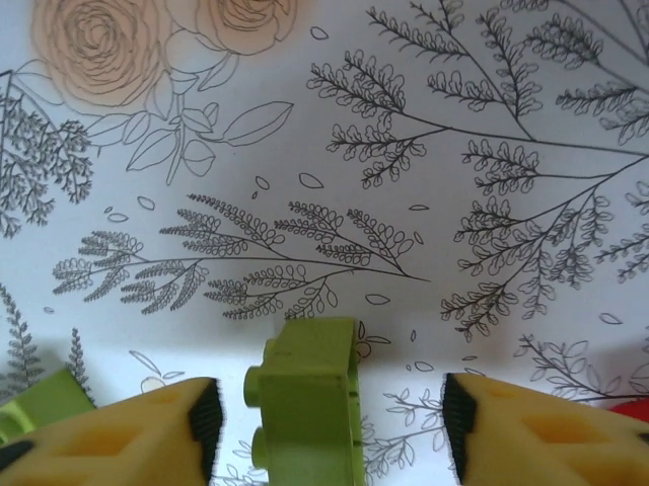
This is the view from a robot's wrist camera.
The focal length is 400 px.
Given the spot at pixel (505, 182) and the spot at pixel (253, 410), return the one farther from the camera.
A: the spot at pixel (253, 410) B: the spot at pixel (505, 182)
A
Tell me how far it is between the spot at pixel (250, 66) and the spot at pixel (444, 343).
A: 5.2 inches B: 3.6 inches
B
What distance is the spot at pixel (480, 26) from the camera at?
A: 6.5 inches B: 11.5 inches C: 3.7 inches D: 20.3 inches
C
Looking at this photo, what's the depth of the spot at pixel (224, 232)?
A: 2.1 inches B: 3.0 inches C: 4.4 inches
C
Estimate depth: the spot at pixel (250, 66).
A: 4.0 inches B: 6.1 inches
A
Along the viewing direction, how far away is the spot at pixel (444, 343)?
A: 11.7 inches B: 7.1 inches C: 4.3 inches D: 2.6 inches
C
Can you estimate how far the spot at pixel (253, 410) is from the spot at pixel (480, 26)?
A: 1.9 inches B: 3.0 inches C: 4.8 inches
C
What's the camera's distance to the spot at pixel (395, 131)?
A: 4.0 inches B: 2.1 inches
A
